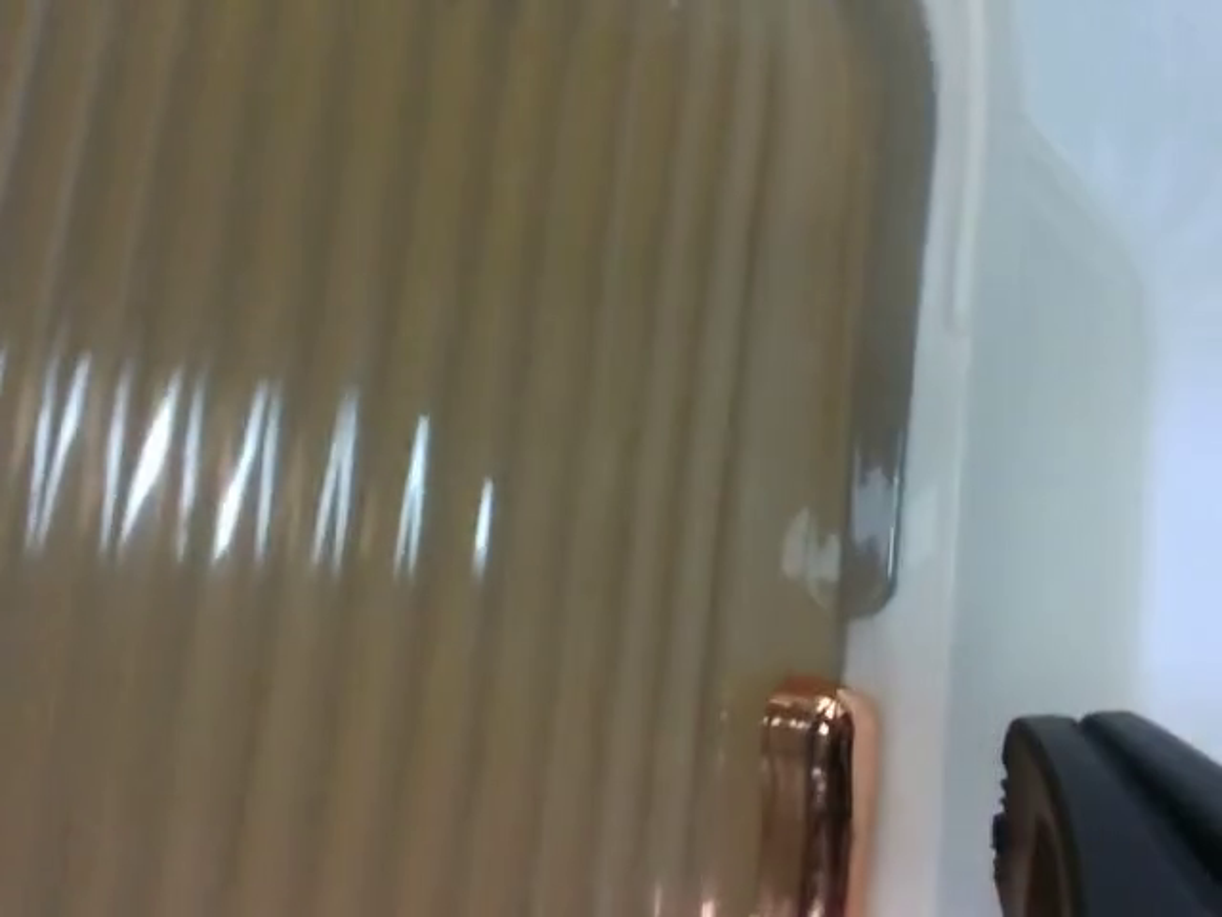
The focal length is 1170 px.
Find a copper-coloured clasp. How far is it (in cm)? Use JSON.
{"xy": [814, 803], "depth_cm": 16.2}
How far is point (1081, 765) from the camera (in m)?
0.121
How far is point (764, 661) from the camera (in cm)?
16.6
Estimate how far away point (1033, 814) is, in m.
0.122
